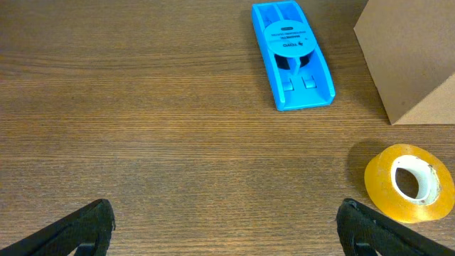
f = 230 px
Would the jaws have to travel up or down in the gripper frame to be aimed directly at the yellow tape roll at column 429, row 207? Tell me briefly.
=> Move the gripper down.
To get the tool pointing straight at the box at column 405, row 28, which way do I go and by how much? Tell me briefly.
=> 15.2 cm to the right and 6.4 cm up, roughly.
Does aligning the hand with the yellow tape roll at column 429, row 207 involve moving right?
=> yes
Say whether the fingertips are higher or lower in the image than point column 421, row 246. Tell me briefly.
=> The fingertips are higher in the image.
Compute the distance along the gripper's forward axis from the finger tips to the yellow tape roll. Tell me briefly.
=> 4.8 cm from the fingertips.
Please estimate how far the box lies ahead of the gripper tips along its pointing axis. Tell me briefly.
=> 14.2 cm more.
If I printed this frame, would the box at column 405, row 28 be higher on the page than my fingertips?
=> Yes.
